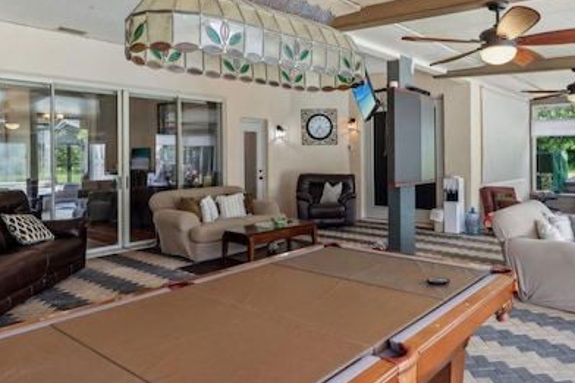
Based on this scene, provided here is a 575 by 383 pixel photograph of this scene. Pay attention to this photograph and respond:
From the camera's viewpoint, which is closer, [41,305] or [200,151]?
[41,305]

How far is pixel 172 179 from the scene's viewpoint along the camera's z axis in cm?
712

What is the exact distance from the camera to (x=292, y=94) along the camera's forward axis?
8702mm

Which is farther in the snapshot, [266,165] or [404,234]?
[266,165]

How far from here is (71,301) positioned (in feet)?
14.8

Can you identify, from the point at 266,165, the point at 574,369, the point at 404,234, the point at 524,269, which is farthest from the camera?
the point at 266,165

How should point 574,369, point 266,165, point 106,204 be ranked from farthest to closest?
point 266,165
point 106,204
point 574,369

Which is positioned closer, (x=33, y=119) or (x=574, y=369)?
(x=574, y=369)

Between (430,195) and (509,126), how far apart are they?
8.05ft

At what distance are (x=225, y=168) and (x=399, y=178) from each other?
367 cm

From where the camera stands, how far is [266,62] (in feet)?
6.07

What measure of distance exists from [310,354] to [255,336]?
0.80 ft

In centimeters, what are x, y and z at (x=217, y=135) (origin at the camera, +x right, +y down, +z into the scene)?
(-112, -95, 755)

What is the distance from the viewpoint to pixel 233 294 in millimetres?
2057

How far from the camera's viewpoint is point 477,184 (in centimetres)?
747

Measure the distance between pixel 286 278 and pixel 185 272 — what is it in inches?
131

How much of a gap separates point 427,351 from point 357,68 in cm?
145

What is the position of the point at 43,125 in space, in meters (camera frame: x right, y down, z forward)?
(-2.98, -0.84, 5.89)

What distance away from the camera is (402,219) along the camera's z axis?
16.3ft

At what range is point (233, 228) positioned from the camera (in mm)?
5811

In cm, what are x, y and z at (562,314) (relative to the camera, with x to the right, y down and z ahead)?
(236, 106, 355)

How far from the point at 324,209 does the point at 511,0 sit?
5198 millimetres

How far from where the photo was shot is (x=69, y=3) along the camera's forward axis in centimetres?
460
